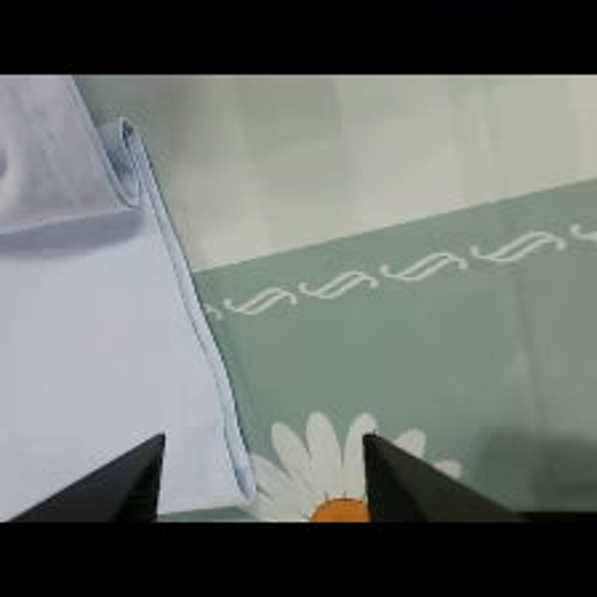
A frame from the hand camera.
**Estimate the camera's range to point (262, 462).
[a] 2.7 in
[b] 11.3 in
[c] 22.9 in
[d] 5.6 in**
[b]

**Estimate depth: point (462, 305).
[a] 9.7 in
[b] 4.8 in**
[a]

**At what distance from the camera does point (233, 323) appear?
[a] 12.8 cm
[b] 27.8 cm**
[b]

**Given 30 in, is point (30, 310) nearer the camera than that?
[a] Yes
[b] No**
[a]

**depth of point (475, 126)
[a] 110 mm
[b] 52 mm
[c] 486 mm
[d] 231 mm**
[d]

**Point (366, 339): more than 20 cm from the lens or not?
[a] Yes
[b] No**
[a]

